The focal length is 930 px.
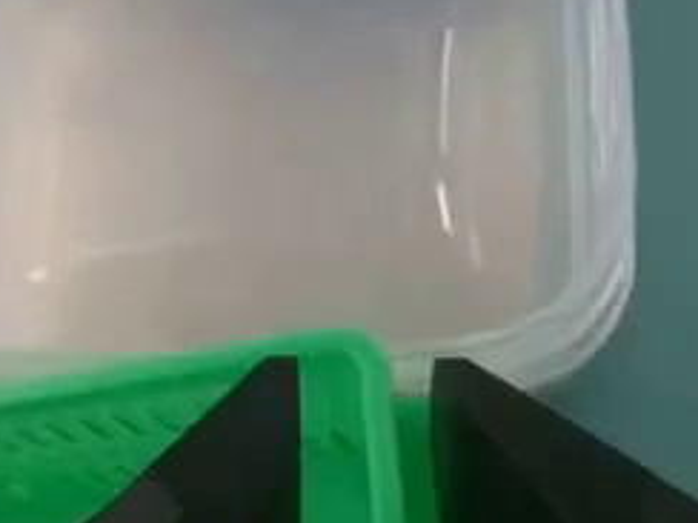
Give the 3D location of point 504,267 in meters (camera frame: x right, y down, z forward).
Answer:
(0.043, 0.001, 0.264)

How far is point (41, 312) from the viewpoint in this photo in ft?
1.008

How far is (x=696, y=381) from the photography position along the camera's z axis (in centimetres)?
28.2

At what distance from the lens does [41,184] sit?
1.043 feet

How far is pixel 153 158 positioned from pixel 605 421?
16.9 cm

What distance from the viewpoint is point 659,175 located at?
0.985ft

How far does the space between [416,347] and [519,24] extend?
0.104 meters

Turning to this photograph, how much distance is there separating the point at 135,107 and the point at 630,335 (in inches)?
7.11

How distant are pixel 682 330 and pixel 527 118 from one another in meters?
0.079

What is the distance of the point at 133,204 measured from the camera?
31.1cm

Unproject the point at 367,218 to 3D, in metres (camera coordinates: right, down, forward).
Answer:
(0.005, -0.013, 0.284)

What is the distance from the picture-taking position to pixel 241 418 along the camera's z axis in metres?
0.086

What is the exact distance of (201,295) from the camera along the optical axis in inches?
11.61

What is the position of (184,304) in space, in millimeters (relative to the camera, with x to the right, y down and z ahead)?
(-53, 14, 296)

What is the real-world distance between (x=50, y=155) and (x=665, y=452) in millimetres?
223

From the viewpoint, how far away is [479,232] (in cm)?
26.9

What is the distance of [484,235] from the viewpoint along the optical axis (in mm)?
268
